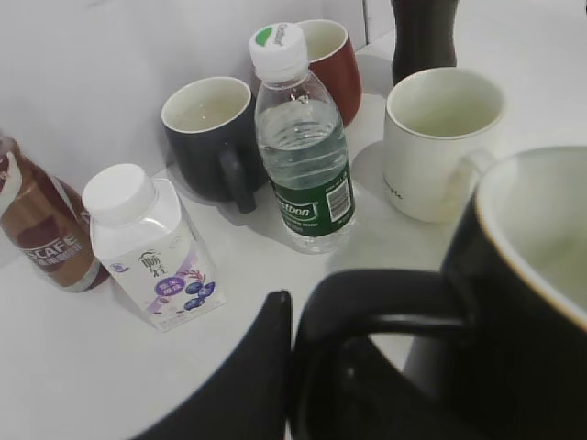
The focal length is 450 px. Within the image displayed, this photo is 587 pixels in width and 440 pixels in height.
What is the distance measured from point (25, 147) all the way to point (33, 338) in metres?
0.154

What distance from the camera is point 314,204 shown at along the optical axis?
1.025 feet

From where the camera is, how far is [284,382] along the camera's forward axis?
0.270ft

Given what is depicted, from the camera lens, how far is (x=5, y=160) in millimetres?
296

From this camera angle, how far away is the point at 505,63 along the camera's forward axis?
0.480 meters

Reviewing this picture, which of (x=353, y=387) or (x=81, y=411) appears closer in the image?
(x=353, y=387)

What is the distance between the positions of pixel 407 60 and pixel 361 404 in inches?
16.56

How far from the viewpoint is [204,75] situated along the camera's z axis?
0.445 metres

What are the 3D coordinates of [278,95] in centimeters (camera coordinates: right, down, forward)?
(-0.9, -6.4, 26.5)

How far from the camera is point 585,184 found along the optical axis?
106mm

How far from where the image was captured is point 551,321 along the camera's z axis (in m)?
0.064

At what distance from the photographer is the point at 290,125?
0.896 feet

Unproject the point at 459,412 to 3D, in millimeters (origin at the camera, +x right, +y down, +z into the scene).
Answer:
(31, 38, 83)

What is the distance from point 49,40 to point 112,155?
11.4 centimetres

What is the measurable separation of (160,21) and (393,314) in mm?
382

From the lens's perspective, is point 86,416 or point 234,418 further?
point 86,416

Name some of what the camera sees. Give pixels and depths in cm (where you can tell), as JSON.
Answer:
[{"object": "brown drink bottle", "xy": [41, 230], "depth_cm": 32.3}, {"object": "navy mug", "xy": [209, 133], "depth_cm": 35.3}, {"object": "white milk carton", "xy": [151, 242], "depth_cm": 27.6}, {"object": "red mug", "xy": [330, 64], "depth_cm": 40.9}, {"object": "water bottle", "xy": [303, 148]}]

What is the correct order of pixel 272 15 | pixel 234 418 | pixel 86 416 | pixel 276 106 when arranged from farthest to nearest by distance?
pixel 272 15 → pixel 86 416 → pixel 276 106 → pixel 234 418
